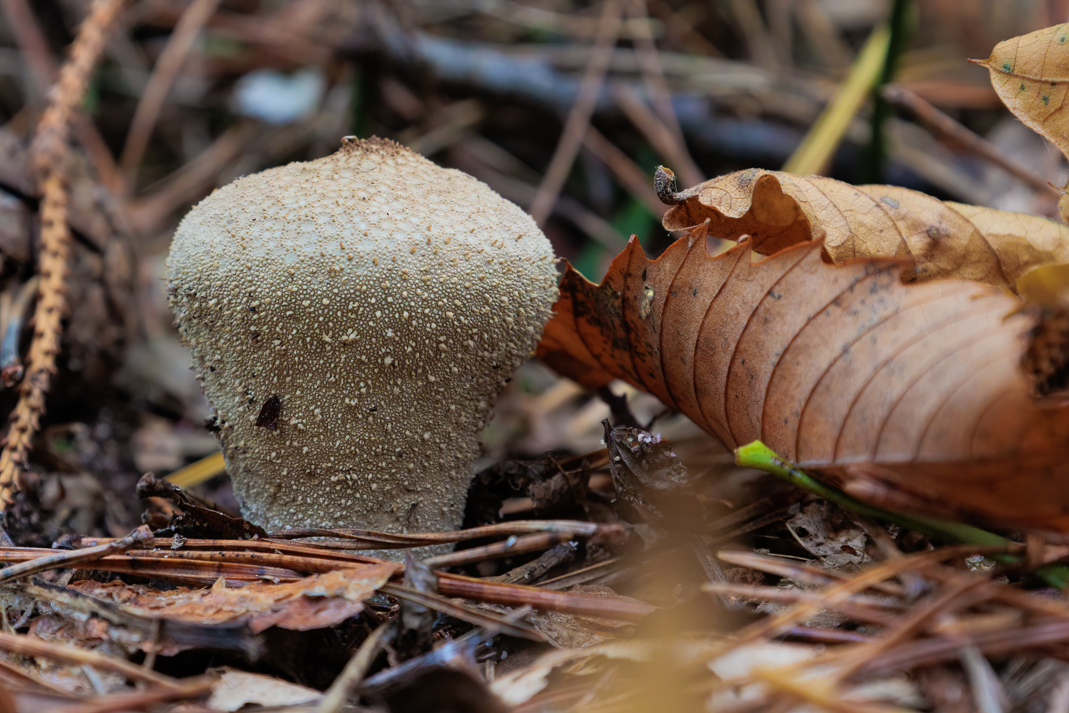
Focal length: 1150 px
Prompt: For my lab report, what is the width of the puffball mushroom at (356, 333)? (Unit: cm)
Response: 4.6cm

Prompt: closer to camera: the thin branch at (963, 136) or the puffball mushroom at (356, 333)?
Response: The puffball mushroom

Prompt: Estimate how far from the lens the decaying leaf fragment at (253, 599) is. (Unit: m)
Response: 0.118m

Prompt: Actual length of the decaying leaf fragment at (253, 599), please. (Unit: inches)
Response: 1.3in

